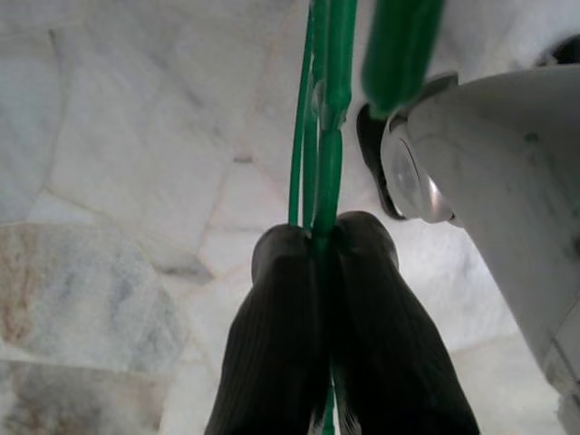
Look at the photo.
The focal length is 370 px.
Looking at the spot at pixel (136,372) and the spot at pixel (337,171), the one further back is the spot at pixel (136,372).
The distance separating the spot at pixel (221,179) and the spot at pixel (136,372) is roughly 465 millimeters.
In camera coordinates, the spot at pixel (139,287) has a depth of 718 millimeters.
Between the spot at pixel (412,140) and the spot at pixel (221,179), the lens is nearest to the spot at pixel (412,140).
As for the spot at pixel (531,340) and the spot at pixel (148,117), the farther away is the spot at pixel (148,117).
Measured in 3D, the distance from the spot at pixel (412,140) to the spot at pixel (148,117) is 524 millimeters.
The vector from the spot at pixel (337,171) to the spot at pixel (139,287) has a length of 723 millimeters.
